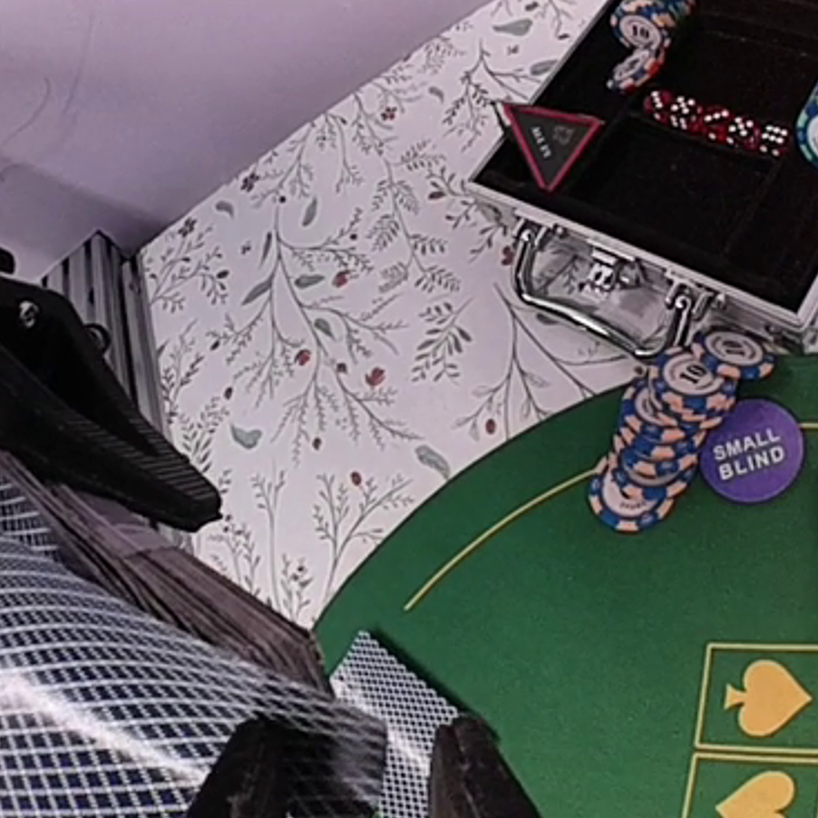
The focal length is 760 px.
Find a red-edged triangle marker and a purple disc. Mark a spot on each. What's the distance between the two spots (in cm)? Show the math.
Red-edged triangle marker: pixel (553, 139), depth ≈ 40.7 cm
Purple disc: pixel (752, 458), depth ≈ 29.0 cm
Difference across the image ≈ 17.5 cm
Depth difference = 40.7 - 29.0 = 11.7 cm
Distance = sqrt(difference across the image^2 + depth difference^2) = sqrt(17.5^2 + 11.7^2) = 21.1 cm
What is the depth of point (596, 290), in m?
0.376
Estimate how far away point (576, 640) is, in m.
0.298
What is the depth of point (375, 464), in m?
0.398
